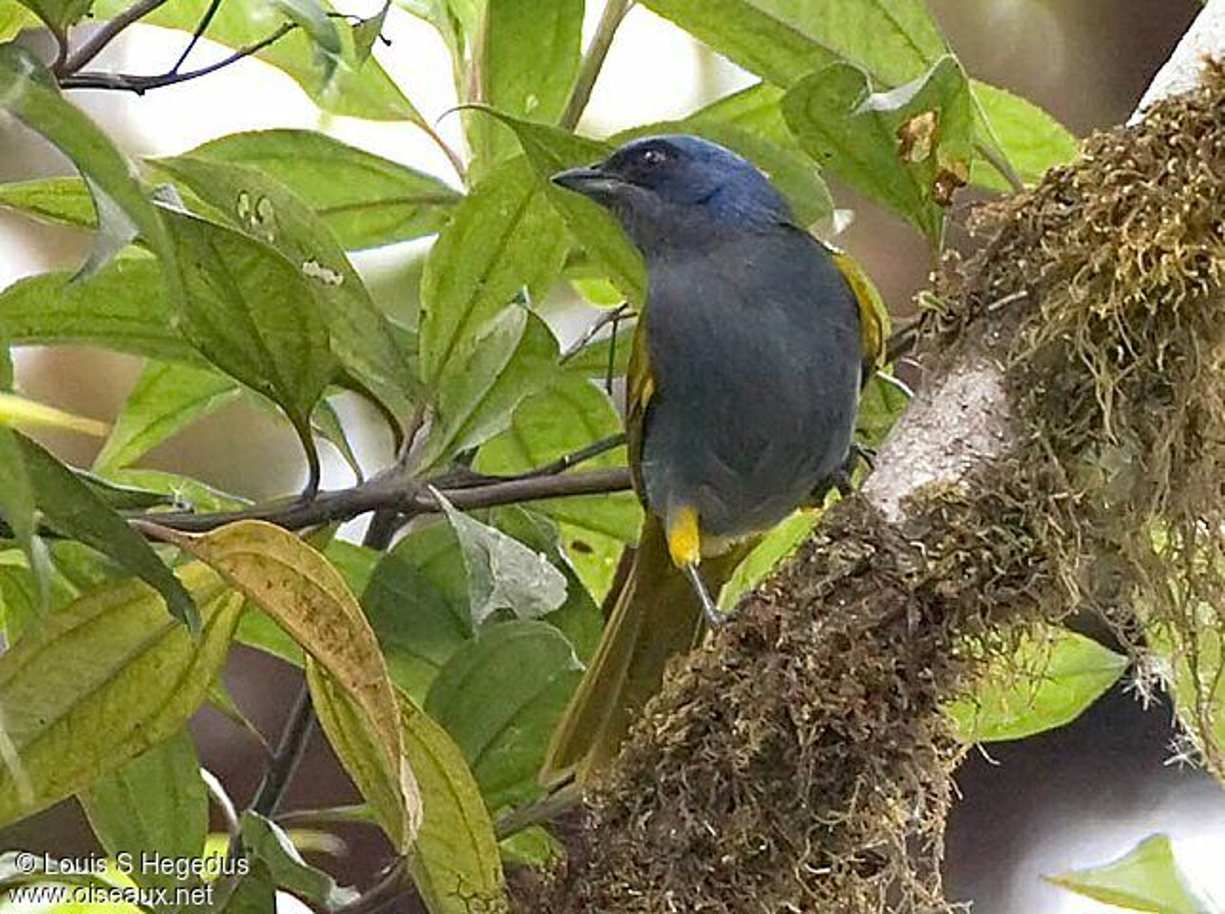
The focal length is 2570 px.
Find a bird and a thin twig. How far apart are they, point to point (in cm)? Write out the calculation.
Bird: pixel (713, 402), depth ≈ 65.7 cm
Thin twig: pixel (395, 501), depth ≈ 54.2 cm
Offset across the image ≈ 7.5 cm
Depth offset = 65.7 - 54.2 = 11.5 cm
Distance = √(offset across the image² + depth offset²) = √(7.5² + 11.5²) = 13.7 cm
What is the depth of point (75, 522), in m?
0.467
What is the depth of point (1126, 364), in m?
0.509
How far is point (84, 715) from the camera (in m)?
0.496
